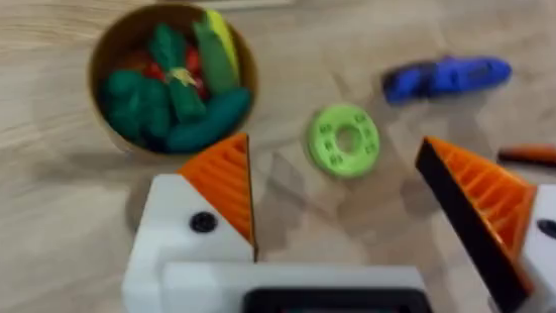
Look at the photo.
Operator: Does the blue screwdriver at pixel (448, 78) have a width larger than 10 centimetres? Answer yes or no.
Robot: no
Operator: checking depth order, the blue screwdriver at pixel (448, 78) or the slim dark green vegetable at pixel (206, 123) nearer the camera?
Robot: the slim dark green vegetable
Operator: Camera distance of the yellow-orange bucket at pixel (109, 42)?
Robot: 29.7 centimetres
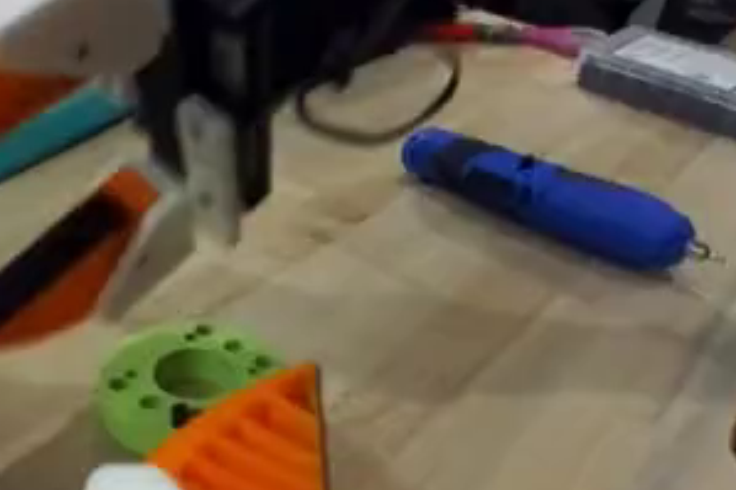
Operator: Does the screwdriver at pixel (545, 190) have a width larger than 2.8 centimetres? Answer yes or no.
Robot: yes
Operator: checking depth order, the green disc at pixel (190, 380) or the screwdriver at pixel (545, 190) nearer the camera?
Robot: the green disc
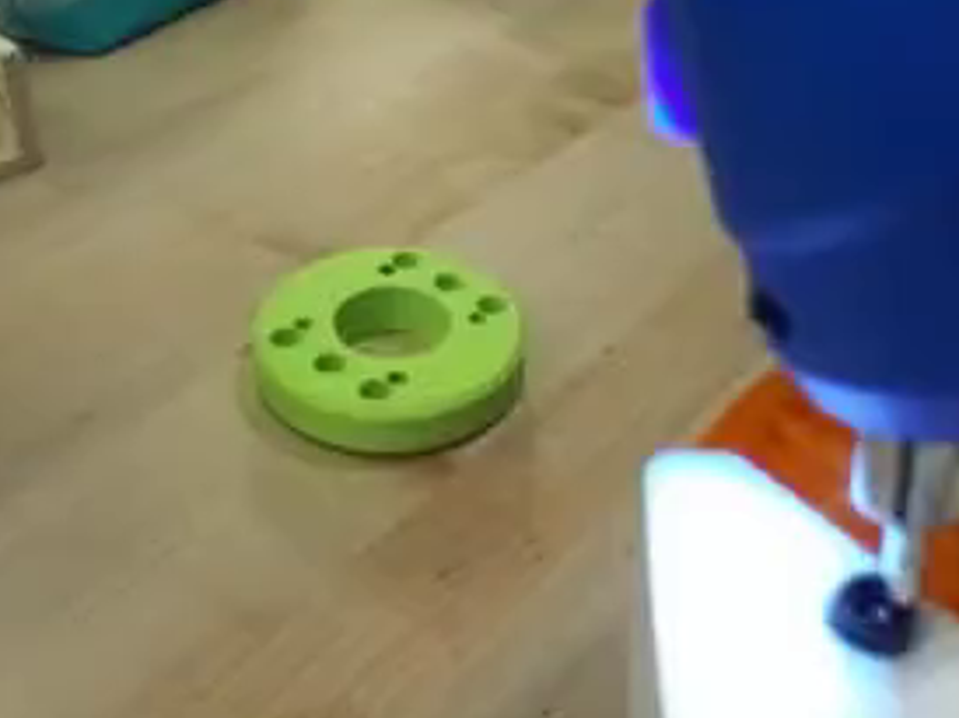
Operator: Does the bright green disc at pixel (386, 344) have a width larger than 20 centimetres? Answer yes or no.
Robot: no
